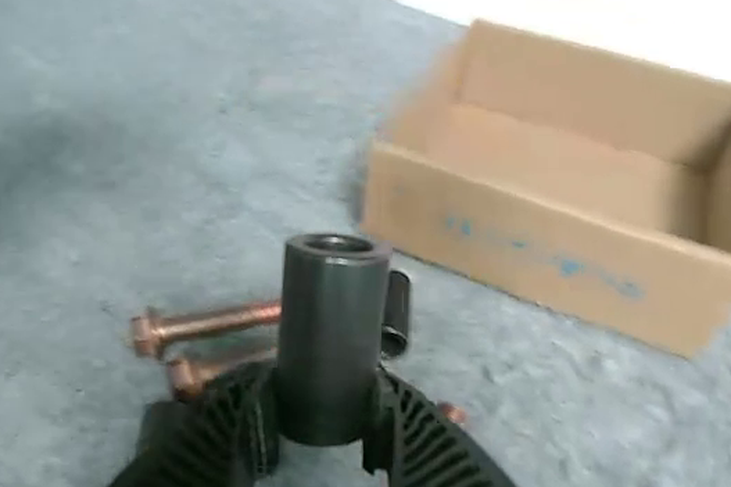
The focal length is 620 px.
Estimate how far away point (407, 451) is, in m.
0.100
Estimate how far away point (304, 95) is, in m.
0.378
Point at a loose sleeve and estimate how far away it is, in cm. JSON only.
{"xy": [394, 312], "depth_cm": 24.1}
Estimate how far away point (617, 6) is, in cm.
40.3
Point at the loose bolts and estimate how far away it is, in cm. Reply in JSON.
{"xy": [205, 326], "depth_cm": 23.9}
